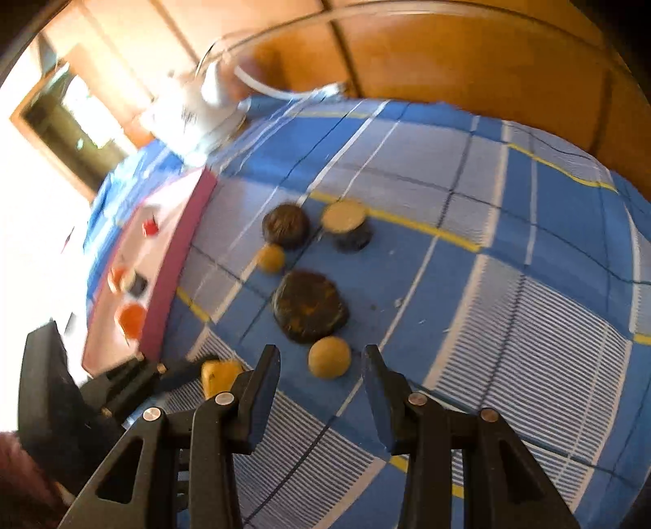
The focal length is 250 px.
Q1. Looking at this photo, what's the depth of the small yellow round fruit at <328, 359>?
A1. In camera coordinates, the small yellow round fruit at <328, 359> has a depth of 14.2 cm.

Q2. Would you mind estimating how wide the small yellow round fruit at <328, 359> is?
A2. The width of the small yellow round fruit at <328, 359> is 2.5 cm.

